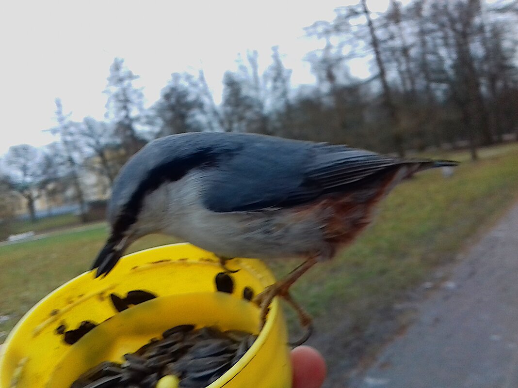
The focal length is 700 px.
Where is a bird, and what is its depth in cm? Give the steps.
Pixel: (252, 199)
Edges: (107, 207), (454, 162)
Size in pixels = sqrt((454 - 107)**2 + (207 - 162)**2) = 350 px
Real size ~ 11.2 cm
Depth = focal length * real size / size in pixels = 700 * 11.2 / 350 = 22.4 cm
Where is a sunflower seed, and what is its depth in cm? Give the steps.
Pixel: (177, 330)
Edges: (162, 334), (193, 326)
Size in pixels = sqrt((193 - 162)**2 + (334 - 326)**2) = 32 px
Real size ~ 1.2 cm
Depth = focal length * real size / size in pixels = 700 * 1.2 / 32 = 26.2 cm
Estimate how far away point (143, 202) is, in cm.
21.8
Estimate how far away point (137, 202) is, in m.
0.216
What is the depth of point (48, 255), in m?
0.274
